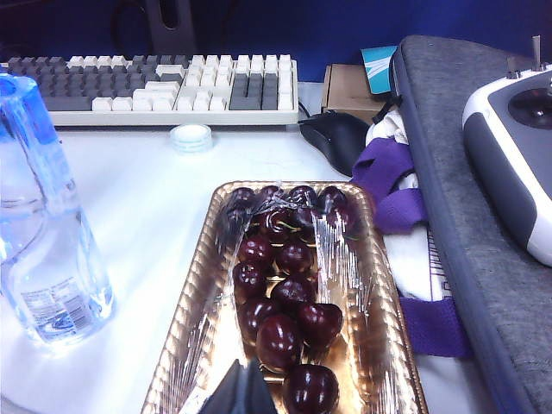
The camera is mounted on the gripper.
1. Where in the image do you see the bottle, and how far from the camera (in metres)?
<42, 234>, 0.200 m
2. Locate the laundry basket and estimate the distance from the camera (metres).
not in the image
